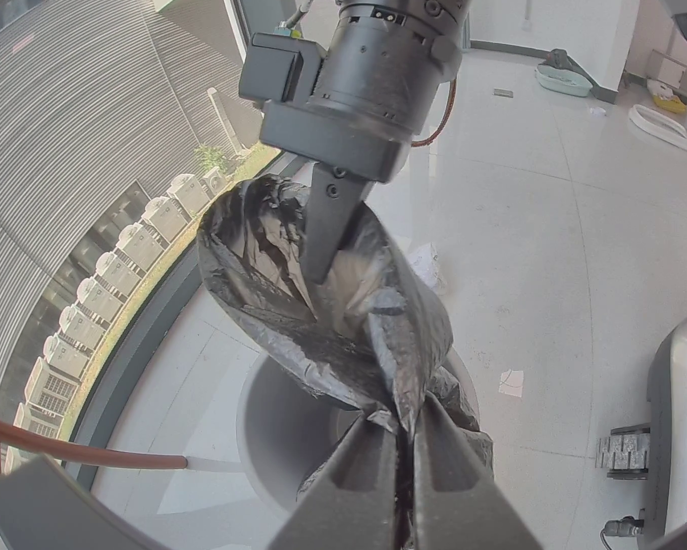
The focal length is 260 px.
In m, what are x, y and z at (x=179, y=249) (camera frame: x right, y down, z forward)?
(-0.479, -0.066, 0.721)

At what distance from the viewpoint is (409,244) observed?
2.044 ft

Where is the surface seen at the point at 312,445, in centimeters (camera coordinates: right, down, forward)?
(-4.9, 22.4, 32.0)

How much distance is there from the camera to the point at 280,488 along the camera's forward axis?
21.1 cm

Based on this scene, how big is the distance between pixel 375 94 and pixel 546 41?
3171 millimetres

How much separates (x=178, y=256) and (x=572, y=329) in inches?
38.88

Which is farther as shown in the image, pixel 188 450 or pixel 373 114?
pixel 188 450

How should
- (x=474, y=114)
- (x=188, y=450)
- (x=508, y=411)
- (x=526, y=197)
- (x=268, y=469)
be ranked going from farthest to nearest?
(x=474, y=114)
(x=526, y=197)
(x=188, y=450)
(x=508, y=411)
(x=268, y=469)

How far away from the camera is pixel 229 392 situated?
51.4cm

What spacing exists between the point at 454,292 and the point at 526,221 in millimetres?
312

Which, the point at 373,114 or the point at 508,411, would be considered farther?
the point at 508,411

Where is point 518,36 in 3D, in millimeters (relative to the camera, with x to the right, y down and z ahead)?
(1603, -2375, 1585)

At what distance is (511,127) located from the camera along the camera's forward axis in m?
0.867

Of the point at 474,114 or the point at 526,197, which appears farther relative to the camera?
the point at 474,114

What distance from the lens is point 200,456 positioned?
0.447m

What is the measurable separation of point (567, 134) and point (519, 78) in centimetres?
92.2

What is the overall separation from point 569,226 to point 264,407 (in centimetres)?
78.6

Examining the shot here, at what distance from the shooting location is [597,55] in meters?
0.887

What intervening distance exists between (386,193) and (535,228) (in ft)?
1.439

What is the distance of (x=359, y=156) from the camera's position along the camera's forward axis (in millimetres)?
115

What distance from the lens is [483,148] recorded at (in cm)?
80.6

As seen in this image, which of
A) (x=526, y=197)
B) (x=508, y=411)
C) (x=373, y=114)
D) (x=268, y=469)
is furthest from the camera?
(x=526, y=197)

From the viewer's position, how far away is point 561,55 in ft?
3.684
